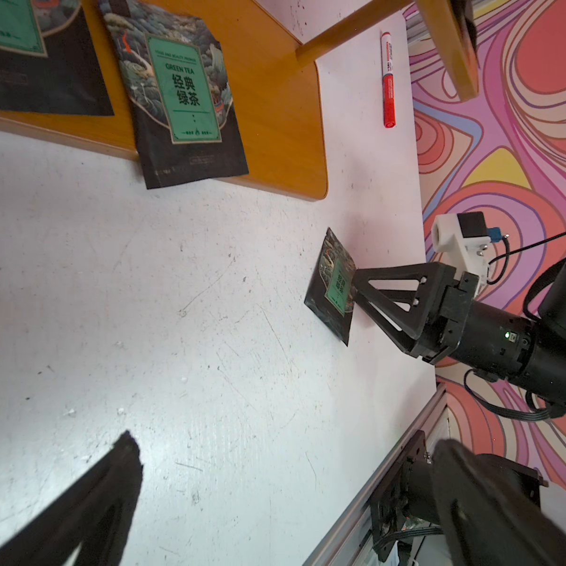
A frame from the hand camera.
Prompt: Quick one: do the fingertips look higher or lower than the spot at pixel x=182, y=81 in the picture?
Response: lower

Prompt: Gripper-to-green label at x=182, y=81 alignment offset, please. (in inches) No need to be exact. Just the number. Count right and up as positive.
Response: -2, +4

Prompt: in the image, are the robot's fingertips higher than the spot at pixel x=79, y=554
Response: yes

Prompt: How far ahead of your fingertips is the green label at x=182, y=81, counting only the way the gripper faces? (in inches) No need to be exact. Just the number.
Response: 6

